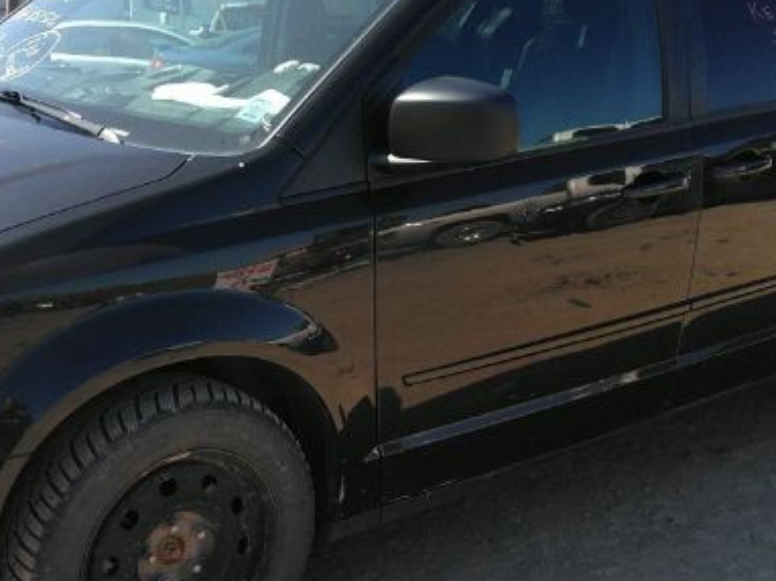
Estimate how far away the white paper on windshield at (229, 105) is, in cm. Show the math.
Opposite edges: (151, 93), (286, 106)
Physical span: about 33.6 cm
Span in pixels = sqrt((286 - 151)^2 + (106 - 93)^2) = 136 px
Focal length: about 1170 px
Depth = focal length * physical span / span in pixels = 1170 * 33.6 / 136 = 289.1 cm
